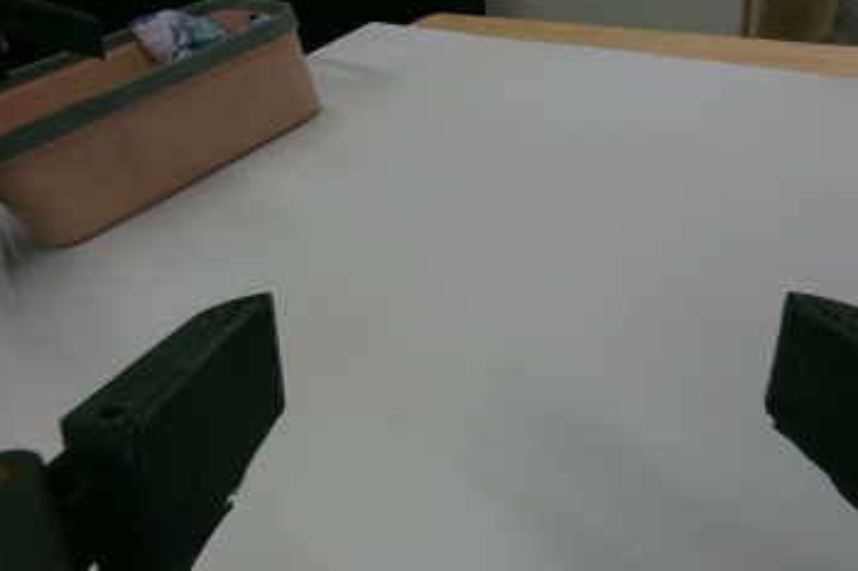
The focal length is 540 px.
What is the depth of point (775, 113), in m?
0.321
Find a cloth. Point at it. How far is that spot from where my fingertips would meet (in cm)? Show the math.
Where the fingertips would meet: at (516, 307), depth ≈ 11.2 cm
Cloth: at (177, 30), depth ≈ 43.2 cm
Ahead = object depth − fingertip depth = 43.2 − 11.2 = 32.0 cm
Right of the fingertips ≈ -25.2 cm
Down from the fingertips ≈ -20.7 cm
Total distance = √(ahead² + right² + down²) = √(32.0² + (-25.2)² + (-20.7)²) = 45.7 cm
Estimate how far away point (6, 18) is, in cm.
30.4
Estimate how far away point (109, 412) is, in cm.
6.0
